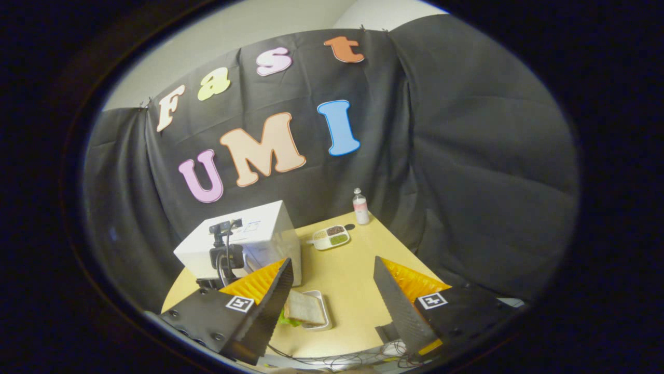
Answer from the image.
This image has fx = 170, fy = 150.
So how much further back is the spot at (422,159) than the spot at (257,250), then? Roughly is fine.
about 41 centimeters
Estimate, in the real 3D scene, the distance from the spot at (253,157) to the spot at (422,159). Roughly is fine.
about 86 centimeters
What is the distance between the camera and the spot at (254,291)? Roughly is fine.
about 8 centimeters
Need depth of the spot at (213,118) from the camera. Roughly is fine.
about 60 centimeters
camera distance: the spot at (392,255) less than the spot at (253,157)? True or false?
true
